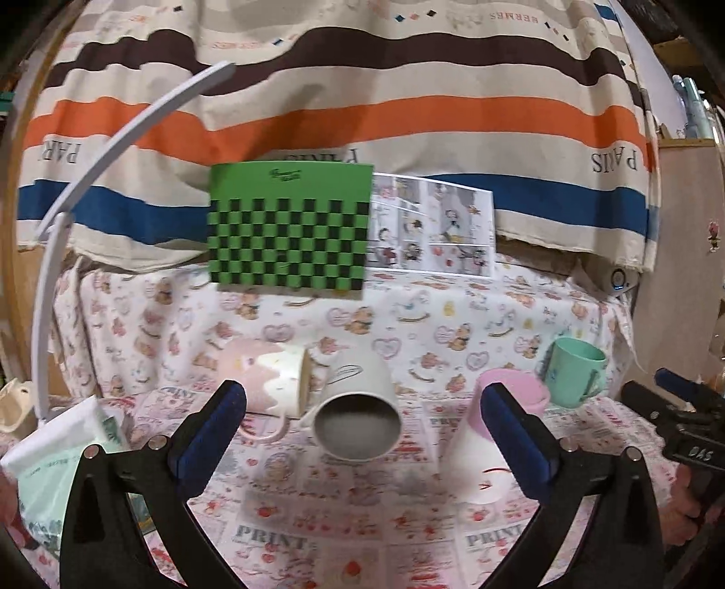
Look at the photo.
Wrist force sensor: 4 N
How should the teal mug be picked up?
Gently, by its handle or rim.
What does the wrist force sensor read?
4 N
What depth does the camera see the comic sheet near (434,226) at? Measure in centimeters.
About 40.9 cm from the camera.
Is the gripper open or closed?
The gripper is open.
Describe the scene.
Several mugs and cup-like items sit or lie on a surface covered in printed cloth, with striped fabric hanging behind. A flat checkered item and an illustrated sheet are at the back. A hand holding another dark device shows at the right edge.
